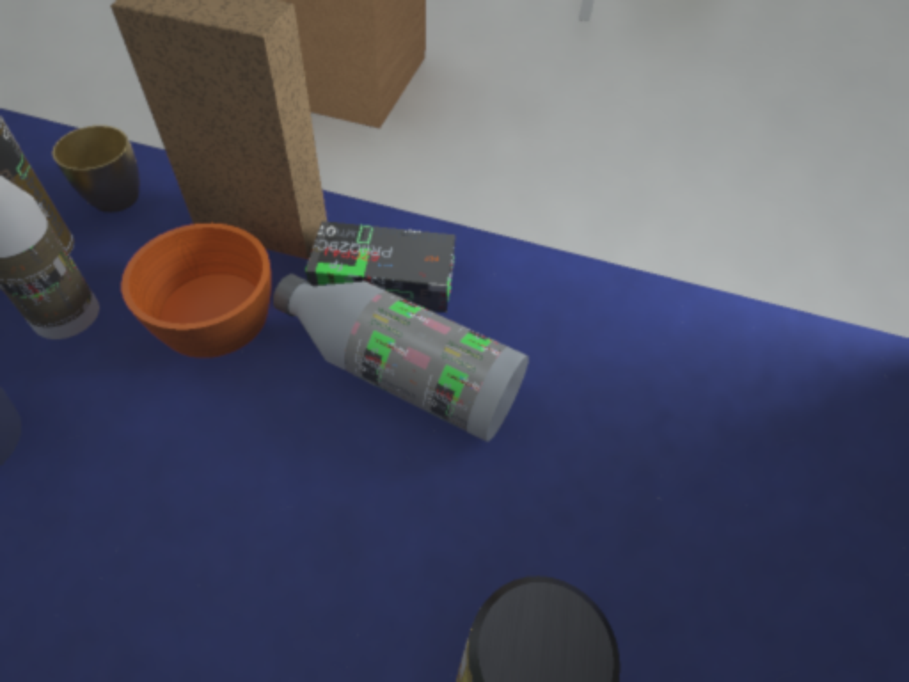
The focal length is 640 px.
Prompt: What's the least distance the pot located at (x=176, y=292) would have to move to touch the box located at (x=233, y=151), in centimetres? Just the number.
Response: 2.7

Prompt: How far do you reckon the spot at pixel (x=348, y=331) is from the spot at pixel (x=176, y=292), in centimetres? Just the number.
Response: 17.8

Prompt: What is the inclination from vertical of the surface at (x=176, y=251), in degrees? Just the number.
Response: 9

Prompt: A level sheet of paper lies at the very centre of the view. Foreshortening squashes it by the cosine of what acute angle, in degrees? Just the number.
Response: 36

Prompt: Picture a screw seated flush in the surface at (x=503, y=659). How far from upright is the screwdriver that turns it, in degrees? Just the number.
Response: 0

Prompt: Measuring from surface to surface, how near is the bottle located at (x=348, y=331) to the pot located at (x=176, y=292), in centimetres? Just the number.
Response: 0.6

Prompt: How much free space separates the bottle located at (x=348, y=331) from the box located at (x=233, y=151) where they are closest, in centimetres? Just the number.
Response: 5.2

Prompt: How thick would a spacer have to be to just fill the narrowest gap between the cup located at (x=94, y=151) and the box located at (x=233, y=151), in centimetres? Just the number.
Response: 6.1

